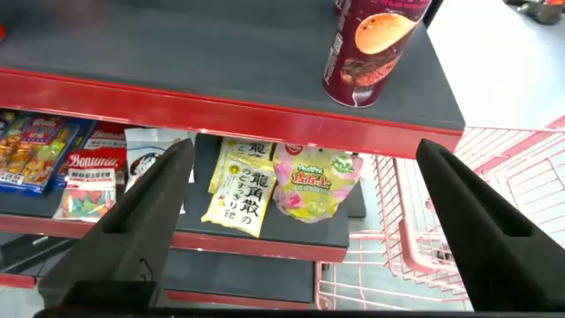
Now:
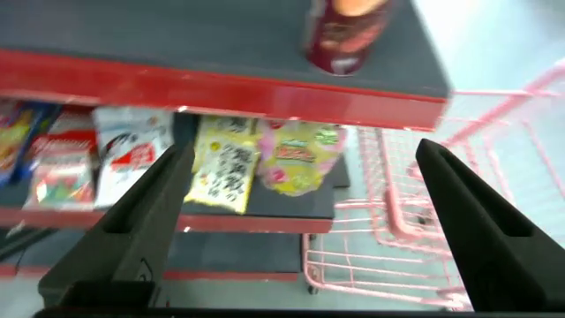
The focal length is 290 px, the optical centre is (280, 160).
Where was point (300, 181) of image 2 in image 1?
[315, 207]
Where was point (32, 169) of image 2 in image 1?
[63, 183]
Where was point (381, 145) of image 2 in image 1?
[398, 175]
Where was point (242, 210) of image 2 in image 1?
[257, 233]
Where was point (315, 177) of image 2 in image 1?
[330, 204]
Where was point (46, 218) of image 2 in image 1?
[70, 230]
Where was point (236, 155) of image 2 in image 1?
[254, 179]
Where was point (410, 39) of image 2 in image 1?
[425, 74]
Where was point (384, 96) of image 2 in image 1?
[399, 127]
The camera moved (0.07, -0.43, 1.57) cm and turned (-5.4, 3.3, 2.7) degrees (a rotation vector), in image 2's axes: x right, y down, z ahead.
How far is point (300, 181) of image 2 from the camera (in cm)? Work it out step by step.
In image 1: (315, 207)
Lens distortion: small
Without the rotation = (315, 207) rotated by (5.4, -3.3, -2.7) degrees = (299, 178)
Shift in y = 178 − 181 = -3 px, too small to triangulate
Depth ≈ 63.2 cm
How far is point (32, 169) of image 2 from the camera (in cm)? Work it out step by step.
In image 1: (63, 183)
Lens distortion: small
Without the rotation = (63, 183) rotated by (5.4, -3.3, -2.7) degrees = (38, 167)
Shift in x = 38 − 32 = 6 px, too small to triangulate
Depth ≈ 60.7 cm
